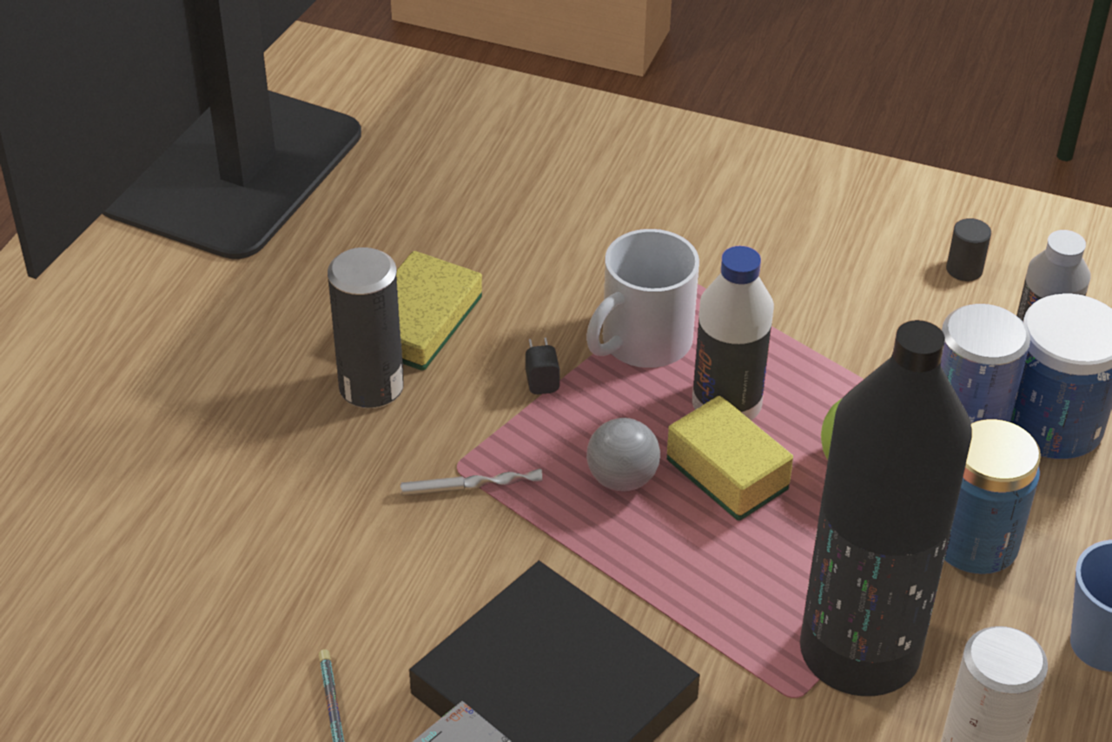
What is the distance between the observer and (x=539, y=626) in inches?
54.57

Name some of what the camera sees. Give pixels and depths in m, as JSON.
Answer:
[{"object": "box", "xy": [555, 668], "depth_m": 1.360}, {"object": "ball", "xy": [623, 454], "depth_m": 1.477}]

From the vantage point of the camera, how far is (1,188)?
128.36 inches

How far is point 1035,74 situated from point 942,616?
7.464ft

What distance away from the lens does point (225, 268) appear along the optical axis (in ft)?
5.581

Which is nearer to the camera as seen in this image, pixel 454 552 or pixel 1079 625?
pixel 1079 625

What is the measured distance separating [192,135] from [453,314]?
1.182ft

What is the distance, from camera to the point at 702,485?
4.968 ft

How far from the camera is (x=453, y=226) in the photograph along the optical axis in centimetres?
174.4

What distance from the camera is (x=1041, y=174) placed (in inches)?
130.32

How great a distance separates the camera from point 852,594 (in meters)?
1.309

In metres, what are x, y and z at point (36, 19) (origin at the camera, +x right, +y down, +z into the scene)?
(-0.386, -0.261, 1.446)

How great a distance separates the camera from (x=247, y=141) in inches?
68.63

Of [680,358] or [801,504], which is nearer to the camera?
[801,504]

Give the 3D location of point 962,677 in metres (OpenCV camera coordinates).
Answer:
(0.262, 0.197, 1.253)

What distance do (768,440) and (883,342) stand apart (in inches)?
7.64

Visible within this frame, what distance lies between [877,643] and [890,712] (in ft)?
0.218

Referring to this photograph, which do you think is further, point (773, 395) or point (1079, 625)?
point (773, 395)
